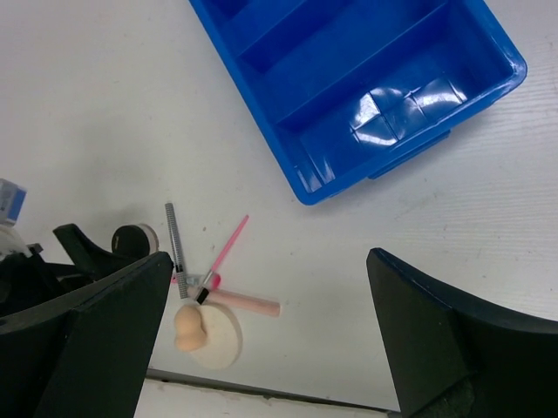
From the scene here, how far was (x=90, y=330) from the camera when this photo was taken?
8.7 centimetres

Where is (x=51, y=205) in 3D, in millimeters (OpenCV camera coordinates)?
(-375, -11, 559)

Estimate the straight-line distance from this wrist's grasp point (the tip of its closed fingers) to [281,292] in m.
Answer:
0.279

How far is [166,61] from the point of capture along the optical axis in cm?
45.4

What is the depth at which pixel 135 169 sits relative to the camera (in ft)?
1.597

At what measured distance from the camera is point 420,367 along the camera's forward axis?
9.4 cm

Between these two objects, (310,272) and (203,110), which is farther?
(203,110)

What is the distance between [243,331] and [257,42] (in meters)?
0.337

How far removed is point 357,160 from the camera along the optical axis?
366 millimetres

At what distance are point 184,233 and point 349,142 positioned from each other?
0.247 m

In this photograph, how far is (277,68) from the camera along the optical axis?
1.283ft

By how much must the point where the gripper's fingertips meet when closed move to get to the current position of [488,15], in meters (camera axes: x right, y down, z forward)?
(0.155, -0.161, 0.097)

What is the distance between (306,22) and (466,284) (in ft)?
1.016

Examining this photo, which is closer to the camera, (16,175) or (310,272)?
(310,272)

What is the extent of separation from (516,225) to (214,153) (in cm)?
33.9

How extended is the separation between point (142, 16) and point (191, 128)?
173 millimetres

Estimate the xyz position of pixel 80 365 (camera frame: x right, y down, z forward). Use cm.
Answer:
(-4.9, 3.7, 8.3)

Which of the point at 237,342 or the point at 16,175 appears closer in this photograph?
the point at 237,342

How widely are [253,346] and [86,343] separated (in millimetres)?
378

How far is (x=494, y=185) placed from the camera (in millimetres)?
325

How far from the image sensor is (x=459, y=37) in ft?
0.982

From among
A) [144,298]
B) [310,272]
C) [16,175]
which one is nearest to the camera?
[144,298]

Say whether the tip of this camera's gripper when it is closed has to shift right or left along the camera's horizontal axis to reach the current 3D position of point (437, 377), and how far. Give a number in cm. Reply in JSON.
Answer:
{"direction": "right", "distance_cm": 4.4}

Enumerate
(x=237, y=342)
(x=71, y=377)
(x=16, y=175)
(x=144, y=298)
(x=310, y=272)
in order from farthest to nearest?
(x=16, y=175), (x=237, y=342), (x=310, y=272), (x=144, y=298), (x=71, y=377)

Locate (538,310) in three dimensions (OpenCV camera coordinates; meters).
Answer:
(0.242, 0.093, 0.320)

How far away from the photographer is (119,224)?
0.507 m

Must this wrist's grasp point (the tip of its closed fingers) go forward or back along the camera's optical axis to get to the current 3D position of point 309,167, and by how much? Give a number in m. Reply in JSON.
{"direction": "forward", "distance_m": 0.214}
